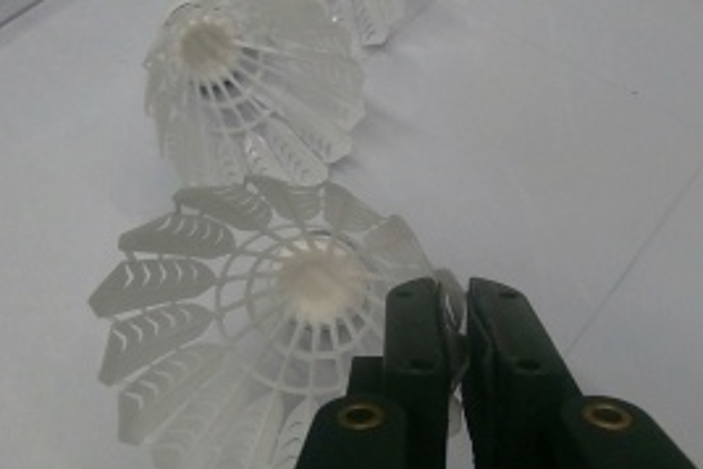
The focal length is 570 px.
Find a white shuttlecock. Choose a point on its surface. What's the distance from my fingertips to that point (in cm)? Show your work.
Where the fingertips would meet: at (450, 347), depth ≈ 11.2 cm
White shuttlecock: at (242, 294), depth ≈ 16.1 cm
Ahead = object depth - fingertip depth = 16.1 - 11.2 = 4.9 cm
Right of the fingertips ≈ -5.5 cm
Down from the fingertips ≈ -1.2 cm
Straight-line distance = √(ahead² + right² + down²) = √(4.9² + (-5.5)² + (-1.2)²) = 7.5 cm
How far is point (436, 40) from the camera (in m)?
0.214
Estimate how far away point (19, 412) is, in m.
0.155
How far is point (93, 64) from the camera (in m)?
0.212
